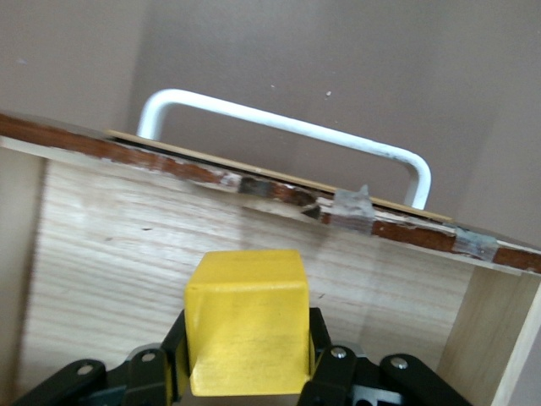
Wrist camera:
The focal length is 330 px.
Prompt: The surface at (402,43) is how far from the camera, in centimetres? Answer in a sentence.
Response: The camera sees the surface at (402,43) at a depth of 30.8 cm.

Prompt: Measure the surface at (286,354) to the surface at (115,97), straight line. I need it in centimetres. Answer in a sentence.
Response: The actual distance between the surface at (286,354) and the surface at (115,97) is close to 29.0 cm.

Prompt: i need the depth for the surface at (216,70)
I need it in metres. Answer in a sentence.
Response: The surface at (216,70) appears at a camera distance of 0.310 m.

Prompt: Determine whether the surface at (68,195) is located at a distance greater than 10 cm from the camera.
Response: yes

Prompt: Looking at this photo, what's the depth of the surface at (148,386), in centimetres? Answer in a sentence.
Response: The range from the camera to the surface at (148,386) is 9.3 cm.

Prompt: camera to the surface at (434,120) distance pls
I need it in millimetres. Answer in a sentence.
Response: In camera coordinates, the surface at (434,120) has a depth of 324 mm.

